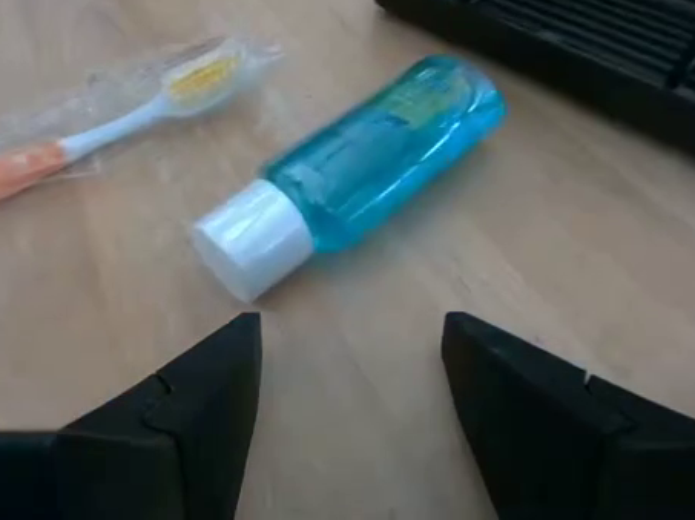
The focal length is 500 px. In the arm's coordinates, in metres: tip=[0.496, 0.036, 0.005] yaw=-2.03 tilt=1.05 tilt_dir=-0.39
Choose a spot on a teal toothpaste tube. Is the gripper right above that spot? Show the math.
Teal toothpaste tube: at (350, 171)
Where the gripper would land: (353, 340)
Gap right in the image ≈ 0.001 m
Gap up in the image ≈ 0.033 m
Image right, in the arm's axes = (cos(yaw), sin(yaw)) = (cos(-2.03), sin(-2.03)) = (-0.443, -0.896)
Image up, in the arm's axes = (-sin(yaw), cos(yaw)) = (0.896, -0.443)
Move = gap right × image right + gap up × image up = 0.001 × (-0.443, -0.896) + 0.033 × (0.896, -0.443) = (0.029, -0.016) m
Target = tip + move = (0.496, 0.036) + (0.029, -0.016) = (0.525, 0.020) m
Length of the move = √(0.029² + (-0.016)²) = 0.033 m
Lined up (within 0.02 m)? 0.033 ≥ 0.02, so no
